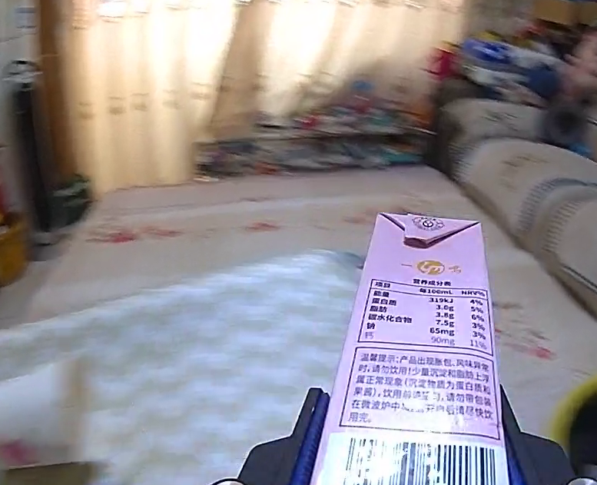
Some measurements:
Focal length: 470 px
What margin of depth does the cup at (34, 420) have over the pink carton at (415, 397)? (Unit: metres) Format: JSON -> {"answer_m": 0.147}
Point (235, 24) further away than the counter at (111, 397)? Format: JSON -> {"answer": true}
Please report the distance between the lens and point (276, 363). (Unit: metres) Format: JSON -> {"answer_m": 0.345}
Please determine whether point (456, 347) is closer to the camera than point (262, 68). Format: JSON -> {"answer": true}
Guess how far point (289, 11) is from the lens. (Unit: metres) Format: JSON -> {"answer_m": 2.502}
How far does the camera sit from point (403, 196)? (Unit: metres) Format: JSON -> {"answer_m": 2.102}
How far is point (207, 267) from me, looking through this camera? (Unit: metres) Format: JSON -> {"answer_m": 1.591}
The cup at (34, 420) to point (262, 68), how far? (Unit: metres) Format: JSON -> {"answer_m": 2.645}
